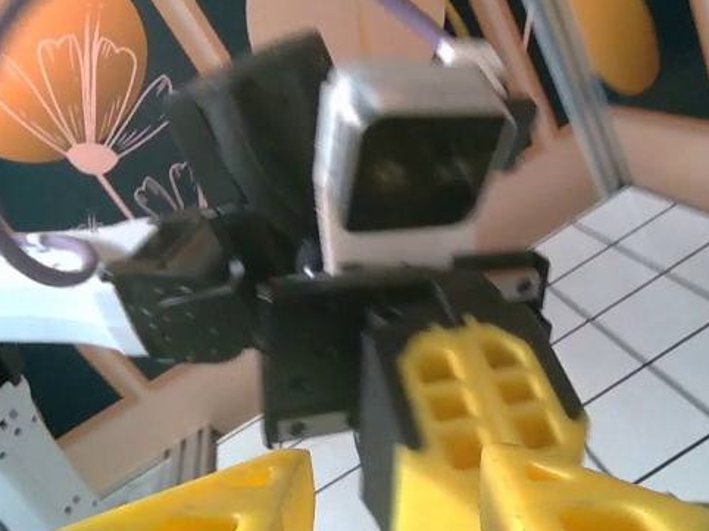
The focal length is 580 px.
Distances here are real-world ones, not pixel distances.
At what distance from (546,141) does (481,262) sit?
714mm

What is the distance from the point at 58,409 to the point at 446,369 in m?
0.83

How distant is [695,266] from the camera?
0.62 m

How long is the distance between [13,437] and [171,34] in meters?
0.48

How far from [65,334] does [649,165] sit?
29.49 inches

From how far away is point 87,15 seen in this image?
2.224ft

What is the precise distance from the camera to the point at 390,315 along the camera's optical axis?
0.17 m

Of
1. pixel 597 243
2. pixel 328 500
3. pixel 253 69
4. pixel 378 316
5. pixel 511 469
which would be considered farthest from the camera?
pixel 597 243

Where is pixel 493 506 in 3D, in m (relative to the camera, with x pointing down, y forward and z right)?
(0.034, 0.081, 0.020)

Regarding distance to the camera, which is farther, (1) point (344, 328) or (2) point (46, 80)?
(2) point (46, 80)

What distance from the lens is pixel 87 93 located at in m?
0.71

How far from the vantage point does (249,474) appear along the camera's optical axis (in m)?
0.08

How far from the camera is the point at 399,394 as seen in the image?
5.63 inches

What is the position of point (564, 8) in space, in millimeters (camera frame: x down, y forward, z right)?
(-340, 748, 277)

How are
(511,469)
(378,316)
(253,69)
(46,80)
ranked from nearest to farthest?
(511,469) < (378,316) < (253,69) < (46,80)

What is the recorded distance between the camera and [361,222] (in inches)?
6.32

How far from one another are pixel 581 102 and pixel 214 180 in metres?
0.70

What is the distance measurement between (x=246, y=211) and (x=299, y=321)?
0.10 metres

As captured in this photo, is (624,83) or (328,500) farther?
(624,83)

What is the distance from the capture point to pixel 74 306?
11.99 inches

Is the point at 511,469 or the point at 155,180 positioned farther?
the point at 155,180

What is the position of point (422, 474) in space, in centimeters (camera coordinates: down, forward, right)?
(4.7, 13.0, 1.5)

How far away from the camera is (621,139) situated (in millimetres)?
815
